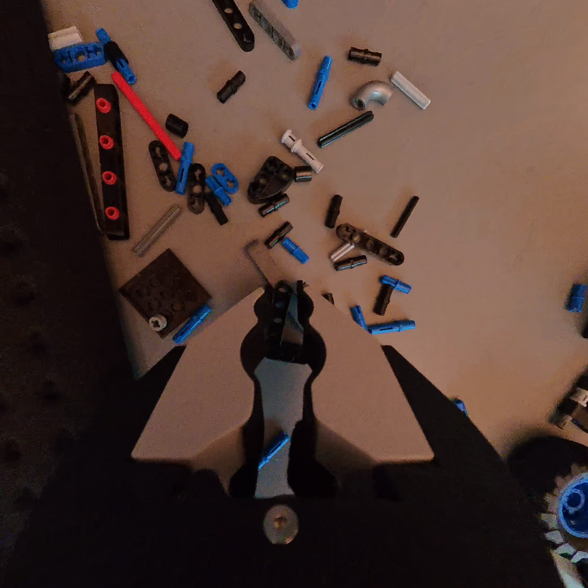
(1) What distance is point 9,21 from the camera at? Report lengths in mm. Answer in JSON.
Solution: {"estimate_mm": 129}
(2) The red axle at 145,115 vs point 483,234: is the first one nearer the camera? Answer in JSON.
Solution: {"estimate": true}
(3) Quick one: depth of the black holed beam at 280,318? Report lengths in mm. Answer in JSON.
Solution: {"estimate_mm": 154}
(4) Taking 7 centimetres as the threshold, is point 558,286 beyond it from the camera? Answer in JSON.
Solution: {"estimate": true}
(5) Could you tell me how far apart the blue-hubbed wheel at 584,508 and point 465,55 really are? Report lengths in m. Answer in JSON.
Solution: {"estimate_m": 0.247}
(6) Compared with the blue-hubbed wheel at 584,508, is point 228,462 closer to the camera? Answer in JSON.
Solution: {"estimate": true}
